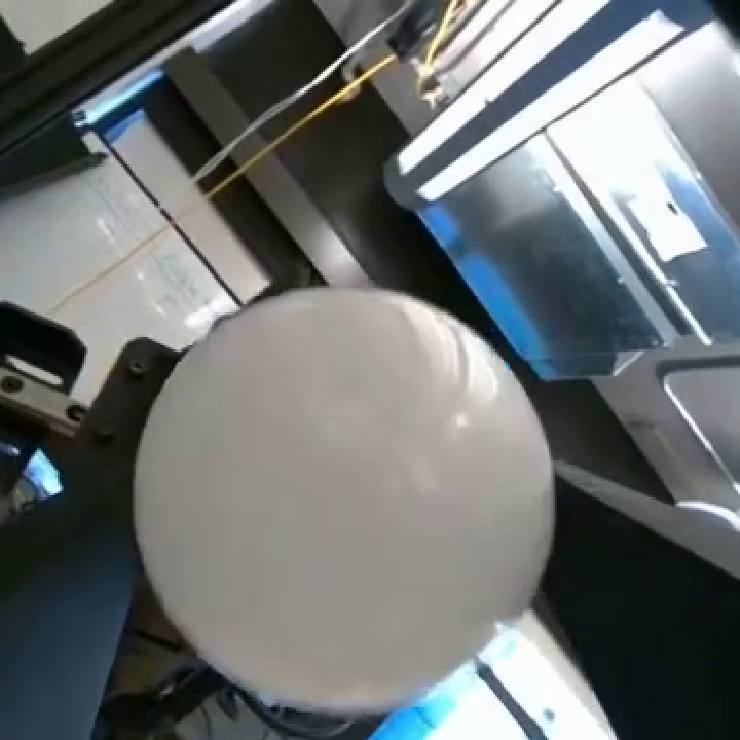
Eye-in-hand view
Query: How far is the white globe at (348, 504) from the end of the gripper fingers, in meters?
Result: 0.026 metres.
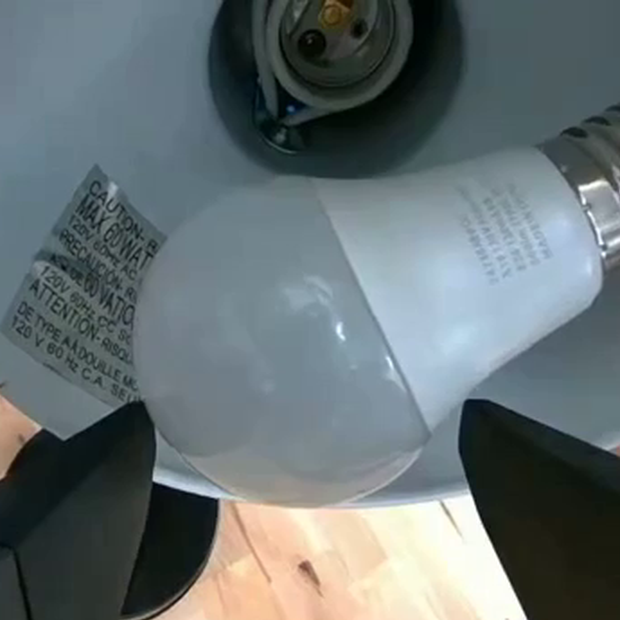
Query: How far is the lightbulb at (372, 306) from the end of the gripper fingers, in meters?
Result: 0.031 metres.
